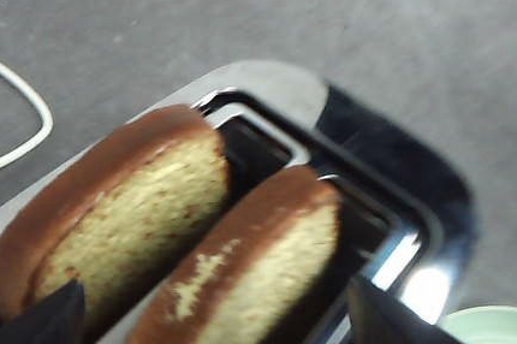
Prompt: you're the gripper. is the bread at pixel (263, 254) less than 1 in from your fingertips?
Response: No

